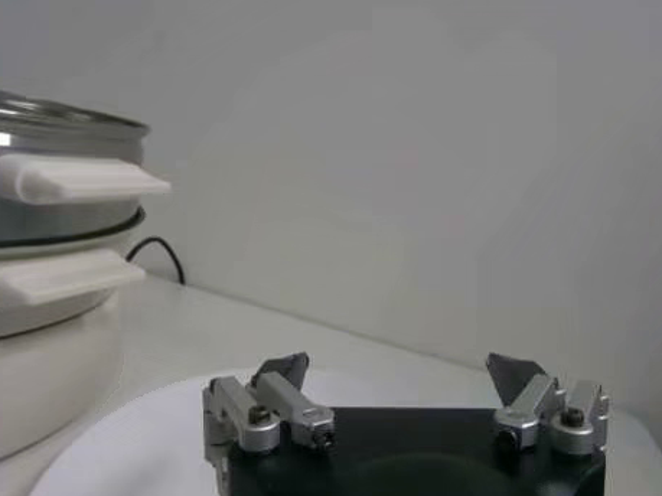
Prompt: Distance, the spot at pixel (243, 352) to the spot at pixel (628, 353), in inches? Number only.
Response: 17.7

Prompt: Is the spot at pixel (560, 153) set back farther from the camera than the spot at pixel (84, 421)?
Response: Yes

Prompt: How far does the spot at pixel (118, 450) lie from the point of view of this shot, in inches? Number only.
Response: 12.5

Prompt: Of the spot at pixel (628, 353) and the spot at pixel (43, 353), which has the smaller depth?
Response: spot at pixel (43, 353)

